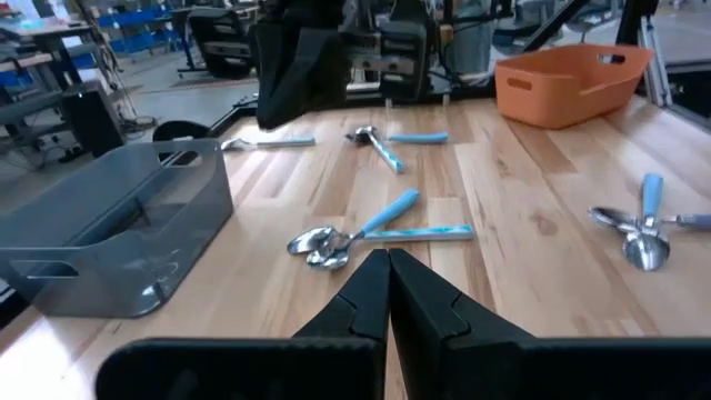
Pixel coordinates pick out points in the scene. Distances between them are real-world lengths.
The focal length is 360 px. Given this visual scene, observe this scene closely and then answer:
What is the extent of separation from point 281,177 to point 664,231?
418 mm

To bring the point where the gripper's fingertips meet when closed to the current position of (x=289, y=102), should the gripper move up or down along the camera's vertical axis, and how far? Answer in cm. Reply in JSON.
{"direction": "up", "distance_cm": 8.5}

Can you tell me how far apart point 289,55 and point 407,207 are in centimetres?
19.8

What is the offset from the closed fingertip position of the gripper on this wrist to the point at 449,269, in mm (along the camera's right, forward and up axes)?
(67, 193, -37)

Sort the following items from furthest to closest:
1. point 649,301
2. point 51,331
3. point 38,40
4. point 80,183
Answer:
point 38,40 → point 80,183 → point 51,331 → point 649,301

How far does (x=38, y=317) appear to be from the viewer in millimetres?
308

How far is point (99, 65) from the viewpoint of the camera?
3927 mm

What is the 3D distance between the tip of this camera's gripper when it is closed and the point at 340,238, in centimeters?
24.7

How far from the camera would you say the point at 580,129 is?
505 mm

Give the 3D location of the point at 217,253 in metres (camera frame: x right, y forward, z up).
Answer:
(-0.140, 0.358, -0.051)

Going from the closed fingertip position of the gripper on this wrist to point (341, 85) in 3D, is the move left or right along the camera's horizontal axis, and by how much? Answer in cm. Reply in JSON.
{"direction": "left", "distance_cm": 2.2}

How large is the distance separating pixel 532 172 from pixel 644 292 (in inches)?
7.54

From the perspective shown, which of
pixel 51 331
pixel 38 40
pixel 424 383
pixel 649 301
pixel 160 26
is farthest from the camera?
pixel 160 26

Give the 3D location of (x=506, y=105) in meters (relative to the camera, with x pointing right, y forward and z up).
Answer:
(0.229, 0.553, 0.151)

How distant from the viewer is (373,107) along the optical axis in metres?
0.70

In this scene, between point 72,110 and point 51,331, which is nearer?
point 51,331

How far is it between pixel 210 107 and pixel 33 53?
5.013ft

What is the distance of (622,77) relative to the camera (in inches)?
21.67

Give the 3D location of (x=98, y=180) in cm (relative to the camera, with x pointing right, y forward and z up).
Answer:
(-29.1, 39.9, 2.5)

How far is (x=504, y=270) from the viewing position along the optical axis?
293 mm

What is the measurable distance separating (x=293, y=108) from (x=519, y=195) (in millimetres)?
265

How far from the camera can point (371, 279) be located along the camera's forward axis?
8.2 cm

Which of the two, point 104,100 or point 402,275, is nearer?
point 402,275

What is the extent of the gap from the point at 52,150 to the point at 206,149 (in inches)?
163.87

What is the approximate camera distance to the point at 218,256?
35.4cm

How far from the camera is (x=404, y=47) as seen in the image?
0.25m

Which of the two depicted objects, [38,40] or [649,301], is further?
[38,40]
